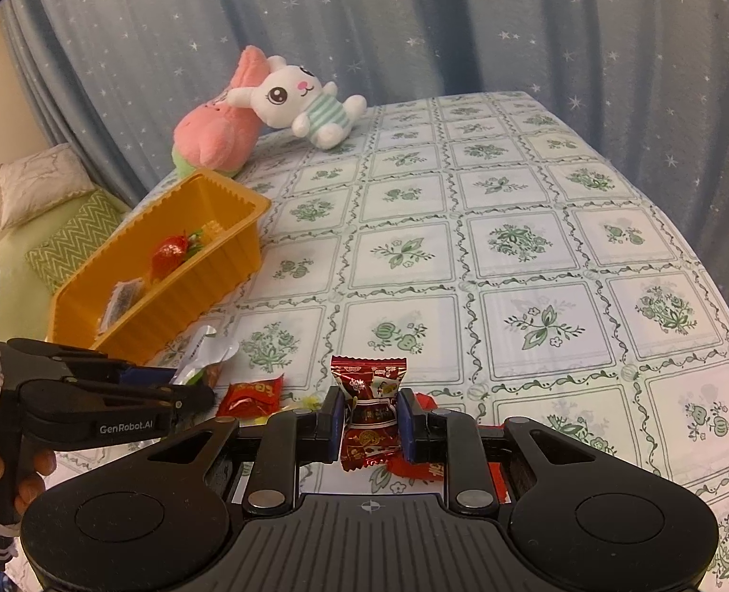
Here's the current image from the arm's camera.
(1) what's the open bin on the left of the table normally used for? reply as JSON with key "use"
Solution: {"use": "holding or storing small items"}
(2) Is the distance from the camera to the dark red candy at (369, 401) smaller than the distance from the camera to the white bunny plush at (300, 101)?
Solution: yes
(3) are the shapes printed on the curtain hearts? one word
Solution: Stars
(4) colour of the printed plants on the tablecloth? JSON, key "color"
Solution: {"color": "green"}
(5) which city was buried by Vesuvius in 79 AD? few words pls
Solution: Pompeii (Herculaneum too)
